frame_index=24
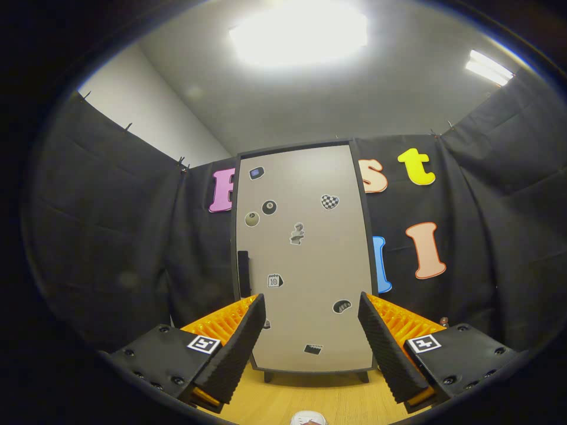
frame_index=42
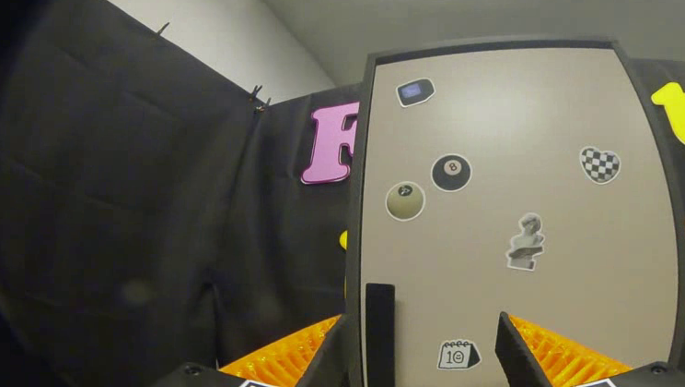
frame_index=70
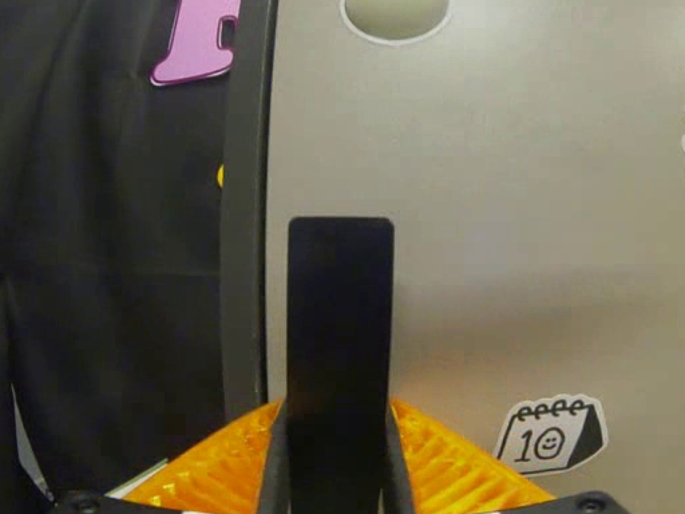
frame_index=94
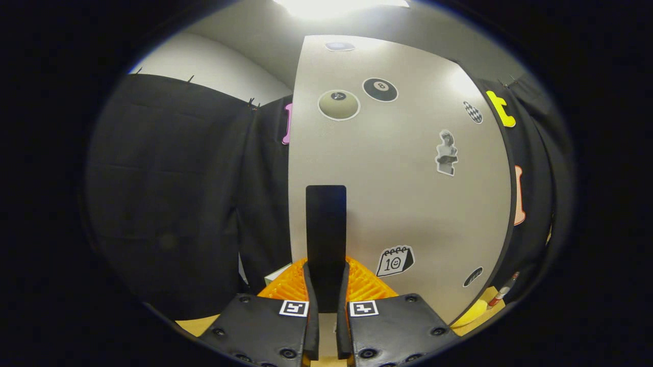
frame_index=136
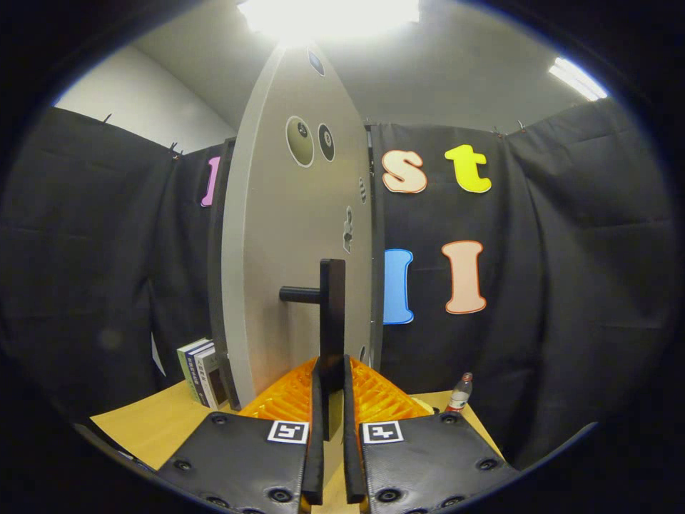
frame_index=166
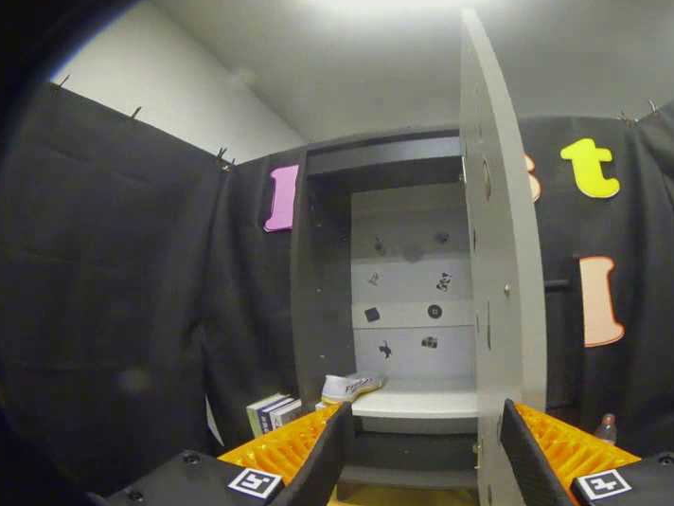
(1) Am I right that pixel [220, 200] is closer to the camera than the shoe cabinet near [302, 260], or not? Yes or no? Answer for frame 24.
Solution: No.
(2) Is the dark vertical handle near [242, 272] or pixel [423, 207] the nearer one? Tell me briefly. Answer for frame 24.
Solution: Should be the dark vertical handle near [242, 272].
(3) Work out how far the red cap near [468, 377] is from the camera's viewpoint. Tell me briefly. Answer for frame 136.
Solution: 492 mm, roughly.
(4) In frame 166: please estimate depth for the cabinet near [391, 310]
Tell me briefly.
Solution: Depth: 787 mm.
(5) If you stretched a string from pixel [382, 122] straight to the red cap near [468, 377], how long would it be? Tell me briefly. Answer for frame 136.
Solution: About 1043 mm.
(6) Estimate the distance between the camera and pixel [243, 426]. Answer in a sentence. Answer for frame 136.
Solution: Its depth is about 59 mm.
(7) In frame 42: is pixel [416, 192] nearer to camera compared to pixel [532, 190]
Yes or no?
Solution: No.
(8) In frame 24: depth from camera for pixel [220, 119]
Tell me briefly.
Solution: Somewhere near 2012 mm.
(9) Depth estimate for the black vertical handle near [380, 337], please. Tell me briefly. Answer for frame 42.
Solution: About 281 mm.
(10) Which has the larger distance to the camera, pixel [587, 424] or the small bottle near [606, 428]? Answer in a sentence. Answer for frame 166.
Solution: Pixel [587, 424] is the farther one.
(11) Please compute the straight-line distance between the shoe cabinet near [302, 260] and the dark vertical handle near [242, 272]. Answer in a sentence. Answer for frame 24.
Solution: It comes to 168 mm.
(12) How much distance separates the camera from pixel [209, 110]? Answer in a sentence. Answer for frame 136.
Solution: I'd estimate 1510 mm.
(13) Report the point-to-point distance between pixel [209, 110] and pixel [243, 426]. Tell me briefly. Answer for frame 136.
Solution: 2526 mm
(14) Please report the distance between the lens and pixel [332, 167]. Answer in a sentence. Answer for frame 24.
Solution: It's 521 mm away.
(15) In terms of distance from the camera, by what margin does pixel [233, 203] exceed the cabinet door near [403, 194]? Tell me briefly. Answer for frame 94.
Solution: 694 mm behind.
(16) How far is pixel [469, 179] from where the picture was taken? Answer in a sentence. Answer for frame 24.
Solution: Its depth is about 641 mm.
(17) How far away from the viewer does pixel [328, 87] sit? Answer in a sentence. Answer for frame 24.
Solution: It's about 1480 mm away.
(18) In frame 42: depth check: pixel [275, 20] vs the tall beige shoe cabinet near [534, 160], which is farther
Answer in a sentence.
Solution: Pixel [275, 20] is more distant.
